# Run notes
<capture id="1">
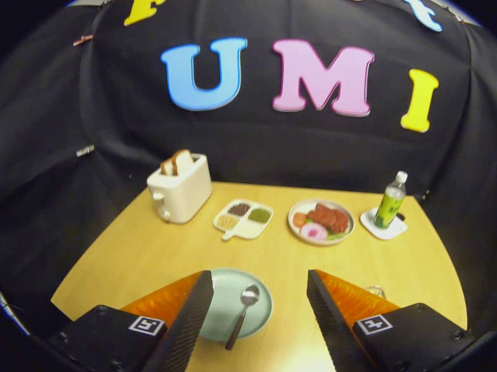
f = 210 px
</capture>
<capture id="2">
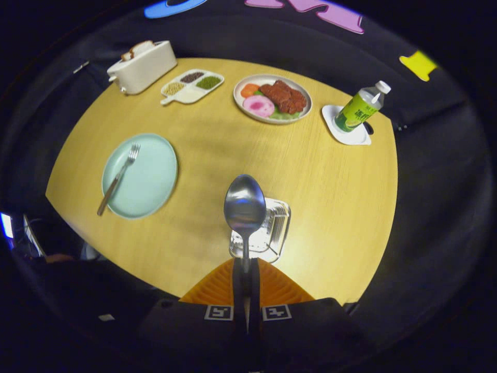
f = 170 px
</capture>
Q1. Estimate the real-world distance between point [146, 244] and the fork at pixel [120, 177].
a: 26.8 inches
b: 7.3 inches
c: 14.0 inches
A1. b: 7.3 inches

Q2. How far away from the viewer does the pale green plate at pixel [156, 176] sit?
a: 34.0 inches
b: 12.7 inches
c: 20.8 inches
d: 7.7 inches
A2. b: 12.7 inches

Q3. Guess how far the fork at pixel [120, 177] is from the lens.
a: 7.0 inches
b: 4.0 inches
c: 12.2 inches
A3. c: 12.2 inches

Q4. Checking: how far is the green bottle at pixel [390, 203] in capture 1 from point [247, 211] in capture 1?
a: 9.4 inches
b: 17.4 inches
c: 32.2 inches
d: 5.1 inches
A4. b: 17.4 inches

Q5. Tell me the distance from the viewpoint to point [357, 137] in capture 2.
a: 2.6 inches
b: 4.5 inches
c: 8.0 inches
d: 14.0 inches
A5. d: 14.0 inches

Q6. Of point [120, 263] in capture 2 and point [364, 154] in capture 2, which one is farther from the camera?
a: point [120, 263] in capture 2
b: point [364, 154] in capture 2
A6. b: point [364, 154] in capture 2

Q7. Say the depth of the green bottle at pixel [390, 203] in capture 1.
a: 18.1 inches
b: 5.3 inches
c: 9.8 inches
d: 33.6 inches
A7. a: 18.1 inches

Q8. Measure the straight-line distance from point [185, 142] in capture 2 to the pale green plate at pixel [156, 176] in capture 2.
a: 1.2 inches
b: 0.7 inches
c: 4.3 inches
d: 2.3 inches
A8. c: 4.3 inches

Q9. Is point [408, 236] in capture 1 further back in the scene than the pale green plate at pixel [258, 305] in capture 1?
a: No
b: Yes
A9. b: Yes

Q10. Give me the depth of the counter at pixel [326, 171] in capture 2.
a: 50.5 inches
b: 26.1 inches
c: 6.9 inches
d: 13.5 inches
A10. d: 13.5 inches

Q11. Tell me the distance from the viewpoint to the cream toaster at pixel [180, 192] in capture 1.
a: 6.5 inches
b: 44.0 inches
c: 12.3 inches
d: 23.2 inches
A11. d: 23.2 inches

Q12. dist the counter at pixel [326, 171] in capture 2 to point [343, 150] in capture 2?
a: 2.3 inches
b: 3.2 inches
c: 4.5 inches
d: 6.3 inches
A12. b: 3.2 inches

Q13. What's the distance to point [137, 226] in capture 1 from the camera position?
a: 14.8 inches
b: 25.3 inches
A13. b: 25.3 inches

